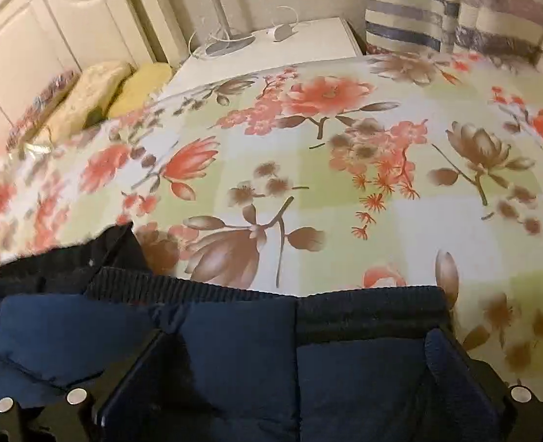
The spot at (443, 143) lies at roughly 182 mm from the camera.
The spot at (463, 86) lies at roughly 220 mm from the camera.
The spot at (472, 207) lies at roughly 148 mm from the camera.
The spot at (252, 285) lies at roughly 156 mm from the camera.
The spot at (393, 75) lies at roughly 248 mm from the camera.
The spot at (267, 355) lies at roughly 112 mm from the camera.
